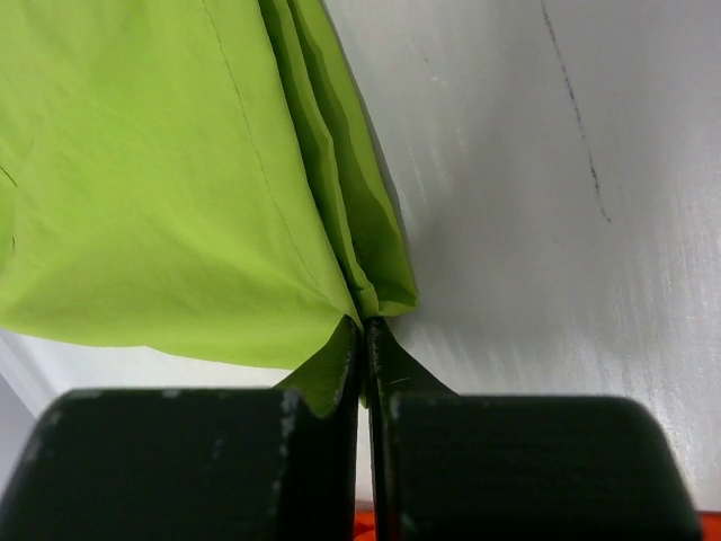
* **point (466,44) distance to camera:** 11.7 cm
* **camera range to point (441,280):** 15.3 cm
* **point (671,227) camera range:** 11.0 cm
* **camera-nearest of the green shorts located at (158,192) and point (355,291):** point (355,291)
* **d(the green shorts located at (158,192), point (531,179)):** 16.6 cm
* **point (531,179)-to-point (222,127) depth gap:** 4.8 cm
